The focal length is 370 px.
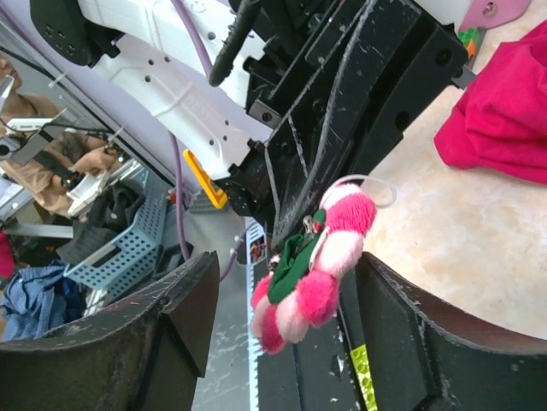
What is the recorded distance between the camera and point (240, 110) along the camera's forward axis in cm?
49.2

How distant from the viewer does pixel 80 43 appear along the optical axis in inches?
14.67

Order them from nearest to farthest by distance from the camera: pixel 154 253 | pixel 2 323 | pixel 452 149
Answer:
pixel 452 149 < pixel 154 253 < pixel 2 323

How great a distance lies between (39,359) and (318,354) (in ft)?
1.30

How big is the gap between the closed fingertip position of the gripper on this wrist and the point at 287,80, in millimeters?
105

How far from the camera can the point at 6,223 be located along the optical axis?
8.977ft

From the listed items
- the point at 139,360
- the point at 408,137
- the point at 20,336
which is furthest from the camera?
the point at 20,336

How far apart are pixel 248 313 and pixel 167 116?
0.920ft

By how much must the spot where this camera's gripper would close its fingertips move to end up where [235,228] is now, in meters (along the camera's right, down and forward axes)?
(-0.074, 0.020, 0.538)

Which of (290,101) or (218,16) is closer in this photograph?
(290,101)

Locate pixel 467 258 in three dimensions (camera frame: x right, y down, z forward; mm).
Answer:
(201, 54, 369)

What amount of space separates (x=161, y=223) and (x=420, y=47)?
2.508ft

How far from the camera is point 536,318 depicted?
296 mm

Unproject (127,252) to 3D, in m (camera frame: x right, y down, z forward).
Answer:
(-0.301, 0.097, 0.782)

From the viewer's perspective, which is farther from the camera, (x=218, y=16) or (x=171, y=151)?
(x=171, y=151)

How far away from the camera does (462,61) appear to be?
0.533 feet

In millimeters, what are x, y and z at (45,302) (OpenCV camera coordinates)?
(-636, 272, 1061)

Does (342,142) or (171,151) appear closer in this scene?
(342,142)

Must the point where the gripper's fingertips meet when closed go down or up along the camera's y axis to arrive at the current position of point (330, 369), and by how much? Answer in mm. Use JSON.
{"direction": "down", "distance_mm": 151}

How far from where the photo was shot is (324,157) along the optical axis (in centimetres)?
15.7

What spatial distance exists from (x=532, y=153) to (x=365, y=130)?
11.97 inches

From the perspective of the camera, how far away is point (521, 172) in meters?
0.37

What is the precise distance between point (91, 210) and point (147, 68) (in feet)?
1.77

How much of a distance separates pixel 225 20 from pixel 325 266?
0.27m

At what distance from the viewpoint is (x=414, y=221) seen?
44.2 centimetres

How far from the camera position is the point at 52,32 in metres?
0.38

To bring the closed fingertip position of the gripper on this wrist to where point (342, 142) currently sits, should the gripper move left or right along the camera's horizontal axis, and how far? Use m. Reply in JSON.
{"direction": "right", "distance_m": 0.026}
